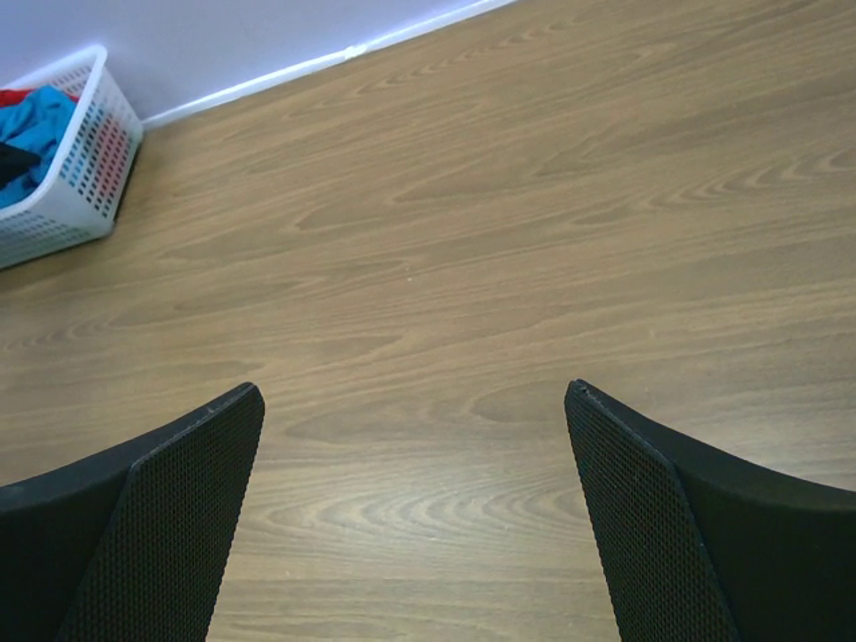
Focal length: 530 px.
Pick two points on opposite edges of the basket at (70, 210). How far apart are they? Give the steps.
True size ≈ 25.4 cm
Opposite edges: (65, 248), (82, 50)
Size in pixels = √((82 - 65)² + (248 - 50)²) = 199 px
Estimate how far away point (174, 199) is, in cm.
63.3
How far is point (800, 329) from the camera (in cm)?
32.0
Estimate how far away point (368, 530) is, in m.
0.367
